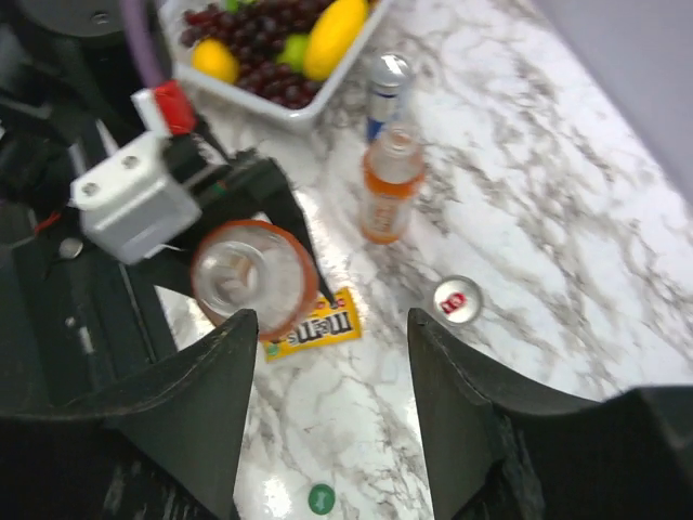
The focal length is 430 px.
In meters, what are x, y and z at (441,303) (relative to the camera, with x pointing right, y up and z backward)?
(0.089, -0.040, -0.414)

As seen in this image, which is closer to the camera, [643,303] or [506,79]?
[643,303]

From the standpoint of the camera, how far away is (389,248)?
1.869 feet

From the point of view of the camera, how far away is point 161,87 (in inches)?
6.39

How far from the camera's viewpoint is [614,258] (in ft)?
1.84

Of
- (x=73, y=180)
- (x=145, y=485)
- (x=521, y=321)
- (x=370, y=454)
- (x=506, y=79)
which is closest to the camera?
(x=145, y=485)

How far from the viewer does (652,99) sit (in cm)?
57.5

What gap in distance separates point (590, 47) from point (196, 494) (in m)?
0.77

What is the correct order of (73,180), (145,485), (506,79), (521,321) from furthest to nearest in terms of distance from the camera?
(506,79)
(73,180)
(521,321)
(145,485)

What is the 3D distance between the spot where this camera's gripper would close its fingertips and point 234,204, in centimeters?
11.3

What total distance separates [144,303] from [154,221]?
1.412 feet

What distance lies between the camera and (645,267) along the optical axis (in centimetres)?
55.7

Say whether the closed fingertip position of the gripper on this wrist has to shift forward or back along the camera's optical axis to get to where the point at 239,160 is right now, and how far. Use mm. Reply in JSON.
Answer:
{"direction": "forward", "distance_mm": 86}

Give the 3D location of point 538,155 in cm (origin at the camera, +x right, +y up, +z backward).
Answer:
(27.2, 15.3, -60.8)

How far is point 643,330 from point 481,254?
0.22m

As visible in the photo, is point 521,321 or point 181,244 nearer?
point 181,244

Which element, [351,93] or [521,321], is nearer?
[521,321]

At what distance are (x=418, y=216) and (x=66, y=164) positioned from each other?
48.7cm

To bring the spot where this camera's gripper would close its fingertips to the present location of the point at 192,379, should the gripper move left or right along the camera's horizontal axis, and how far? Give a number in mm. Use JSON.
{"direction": "left", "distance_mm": 26}

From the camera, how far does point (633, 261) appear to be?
1.835 feet

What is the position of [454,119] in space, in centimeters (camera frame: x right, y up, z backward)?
(15.5, 21.1, -62.7)

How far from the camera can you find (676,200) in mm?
584

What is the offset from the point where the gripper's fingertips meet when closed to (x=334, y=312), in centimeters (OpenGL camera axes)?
(-1.3, -4.3, -38.0)

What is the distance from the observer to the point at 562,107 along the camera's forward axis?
63.0 cm

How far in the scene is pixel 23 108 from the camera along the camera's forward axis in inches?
10.55

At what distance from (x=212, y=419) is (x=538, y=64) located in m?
0.73

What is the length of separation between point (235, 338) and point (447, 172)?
21.00 inches
